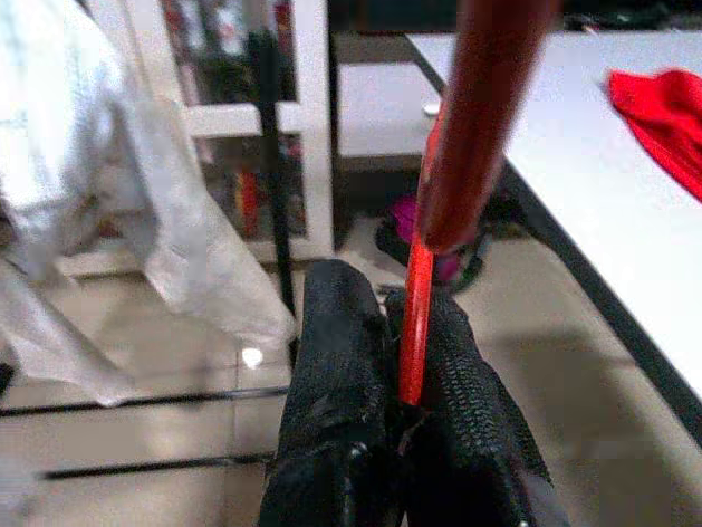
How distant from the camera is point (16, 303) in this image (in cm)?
52.0

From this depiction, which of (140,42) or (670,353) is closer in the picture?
(670,353)

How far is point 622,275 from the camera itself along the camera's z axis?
244mm

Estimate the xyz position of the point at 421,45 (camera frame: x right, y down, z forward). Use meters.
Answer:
(0.084, -0.260, 0.537)

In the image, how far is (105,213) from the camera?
46.2 centimetres

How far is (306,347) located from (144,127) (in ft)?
1.241

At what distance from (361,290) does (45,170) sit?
39.7 cm

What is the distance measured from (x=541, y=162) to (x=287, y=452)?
0.335m

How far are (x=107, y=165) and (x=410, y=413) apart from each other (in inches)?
16.67

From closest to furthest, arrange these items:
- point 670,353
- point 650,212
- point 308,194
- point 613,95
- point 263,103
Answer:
1. point 670,353
2. point 650,212
3. point 613,95
4. point 263,103
5. point 308,194

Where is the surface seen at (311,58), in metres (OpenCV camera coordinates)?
(-0.078, -0.411, 0.904)

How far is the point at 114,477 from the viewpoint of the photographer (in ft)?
2.723

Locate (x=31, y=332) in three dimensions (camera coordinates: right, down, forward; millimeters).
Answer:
(-389, 84, 552)

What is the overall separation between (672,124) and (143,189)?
455mm

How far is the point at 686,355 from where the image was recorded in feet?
0.669

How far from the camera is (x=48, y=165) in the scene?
37.2 centimetres

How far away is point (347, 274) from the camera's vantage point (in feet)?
0.284

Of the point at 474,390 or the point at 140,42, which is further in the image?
the point at 140,42

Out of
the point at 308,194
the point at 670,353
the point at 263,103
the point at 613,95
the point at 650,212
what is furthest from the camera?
the point at 308,194

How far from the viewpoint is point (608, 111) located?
16.31 inches

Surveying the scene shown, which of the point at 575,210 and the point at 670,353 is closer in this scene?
the point at 670,353

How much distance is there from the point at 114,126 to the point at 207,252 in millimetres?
153

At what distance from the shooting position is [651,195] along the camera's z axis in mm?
307
